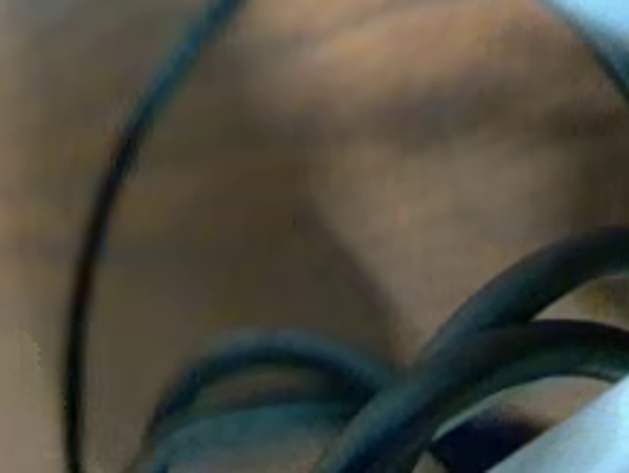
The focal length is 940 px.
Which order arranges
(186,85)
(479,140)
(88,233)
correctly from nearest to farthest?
(479,140)
(186,85)
(88,233)

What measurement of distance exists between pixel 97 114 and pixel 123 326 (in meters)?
0.05

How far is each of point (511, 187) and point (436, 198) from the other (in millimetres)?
14

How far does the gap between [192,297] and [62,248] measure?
5.0cm

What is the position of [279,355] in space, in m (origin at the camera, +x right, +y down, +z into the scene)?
(-0.007, 0.023, 0.179)

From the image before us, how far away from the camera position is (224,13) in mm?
182

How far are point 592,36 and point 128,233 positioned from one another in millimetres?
115

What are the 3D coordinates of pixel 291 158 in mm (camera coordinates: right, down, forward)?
(-4, -14, 172)

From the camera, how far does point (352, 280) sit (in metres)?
0.16

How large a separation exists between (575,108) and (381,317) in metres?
0.05

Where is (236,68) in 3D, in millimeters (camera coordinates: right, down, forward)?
(-15, -32, 181)

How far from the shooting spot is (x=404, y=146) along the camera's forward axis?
154 millimetres

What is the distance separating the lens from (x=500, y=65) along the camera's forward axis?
5.55 inches

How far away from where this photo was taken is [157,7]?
0.20 meters

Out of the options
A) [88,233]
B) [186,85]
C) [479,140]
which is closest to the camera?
[479,140]

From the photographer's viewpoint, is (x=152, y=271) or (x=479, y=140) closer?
(x=479, y=140)

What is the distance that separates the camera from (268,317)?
0.18 m

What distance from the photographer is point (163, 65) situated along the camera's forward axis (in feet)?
0.64

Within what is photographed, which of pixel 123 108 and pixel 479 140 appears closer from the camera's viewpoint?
pixel 479 140

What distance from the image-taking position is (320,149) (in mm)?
167

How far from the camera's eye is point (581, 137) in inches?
5.23
